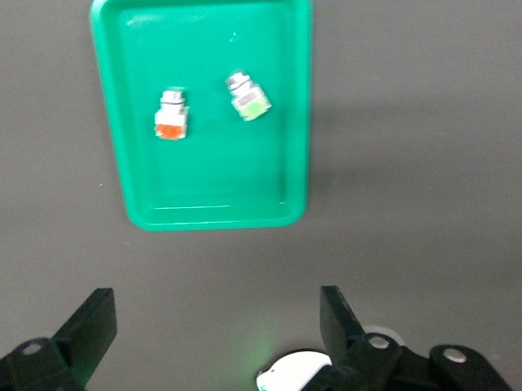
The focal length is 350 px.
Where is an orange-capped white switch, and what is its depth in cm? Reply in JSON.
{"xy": [170, 115], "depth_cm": 46.5}
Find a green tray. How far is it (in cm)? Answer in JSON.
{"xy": [212, 184], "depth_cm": 53.2}
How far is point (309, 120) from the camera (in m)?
0.497
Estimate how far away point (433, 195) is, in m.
0.542
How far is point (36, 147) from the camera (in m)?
0.510
